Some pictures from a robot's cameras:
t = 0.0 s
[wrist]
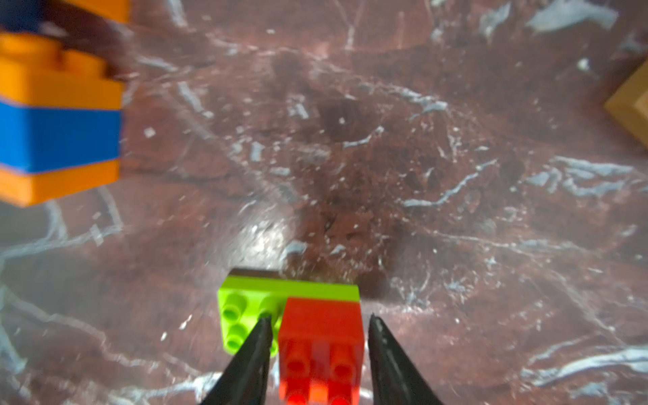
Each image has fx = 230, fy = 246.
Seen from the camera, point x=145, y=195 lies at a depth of 4.0 inches.
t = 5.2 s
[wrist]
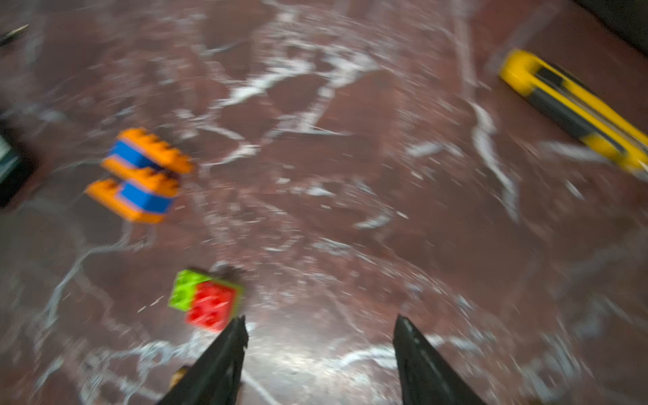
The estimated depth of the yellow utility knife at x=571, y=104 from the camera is 8.0 inches.
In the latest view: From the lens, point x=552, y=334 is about 7.6 inches away.
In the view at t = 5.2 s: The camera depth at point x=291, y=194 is 9.4 inches.
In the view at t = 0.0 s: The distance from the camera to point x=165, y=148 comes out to 3.7 inches.
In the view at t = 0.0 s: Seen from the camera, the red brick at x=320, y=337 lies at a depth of 3.2 inches.
